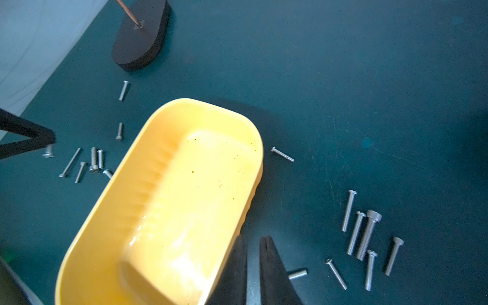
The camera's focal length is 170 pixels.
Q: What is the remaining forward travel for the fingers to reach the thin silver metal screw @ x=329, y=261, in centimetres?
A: 5.3 centimetres or so.
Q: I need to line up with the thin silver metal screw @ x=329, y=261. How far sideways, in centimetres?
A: About 8.9 centimetres to the right.
